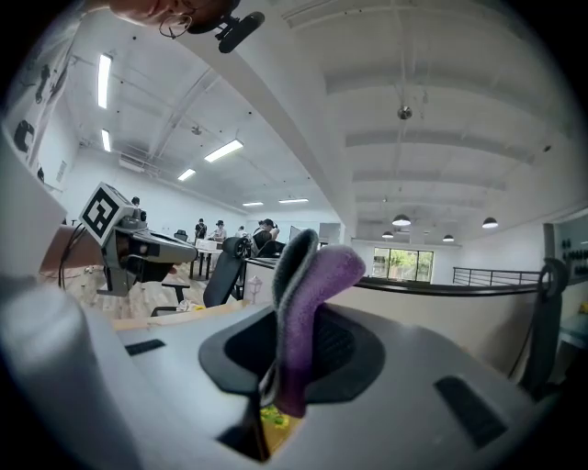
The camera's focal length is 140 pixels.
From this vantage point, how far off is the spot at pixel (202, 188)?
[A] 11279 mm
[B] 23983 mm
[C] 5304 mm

[C]

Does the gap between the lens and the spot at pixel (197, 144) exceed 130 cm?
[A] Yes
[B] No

[A]

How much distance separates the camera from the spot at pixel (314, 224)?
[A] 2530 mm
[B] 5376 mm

[B]

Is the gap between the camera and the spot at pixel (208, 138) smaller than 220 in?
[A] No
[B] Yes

[B]

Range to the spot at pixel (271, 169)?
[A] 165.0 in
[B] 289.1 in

[A]

